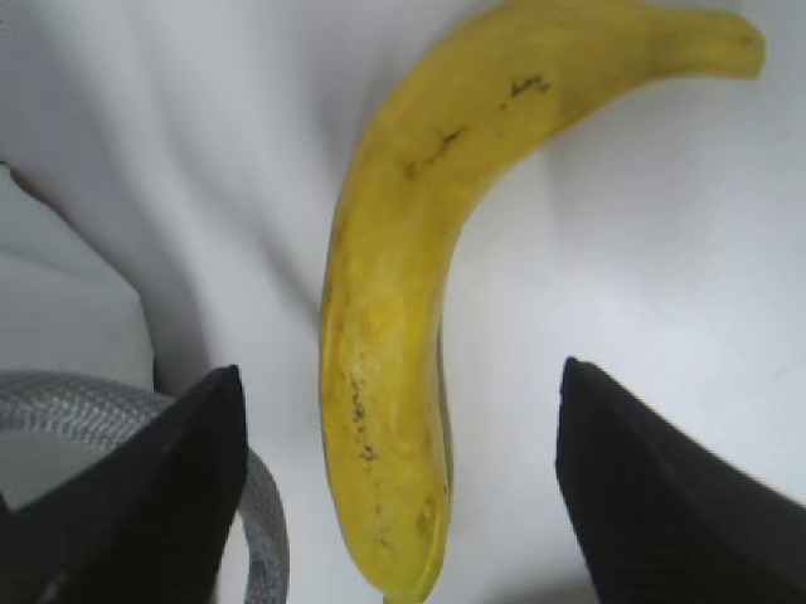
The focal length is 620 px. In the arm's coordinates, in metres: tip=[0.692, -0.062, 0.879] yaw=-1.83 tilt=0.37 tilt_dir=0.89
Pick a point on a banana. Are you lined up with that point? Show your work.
Banana: pixel (416, 316)
Going straight down, the gripper lands at: (478, 296)
Gap right in the image: about -0.010 m
Gap up in the image: about 0.003 m
Image right, in the arm's axes = (cos(yaw), sin(yaw)) = (cos(-1.83), sin(-1.83)) = (-0.256, -0.967)
Image up, in the arm's axes = (-sin(yaw), cos(yaw)) = (0.967, -0.256)
Move = gap right * image right + gap up * image up = -0.010 * (-0.256, -0.967) + 0.003 * (0.967, -0.256) = (0.005, 0.009) m
Goal = tip + move = (0.692, -0.062) + (0.005, 0.009) = (0.697, -0.053) m
Length of the move = sqrt(0.005^2 + 0.009^2) = 0.010 m
Lined up (within 0.02 m)? 0.010 < 0.02, so yes
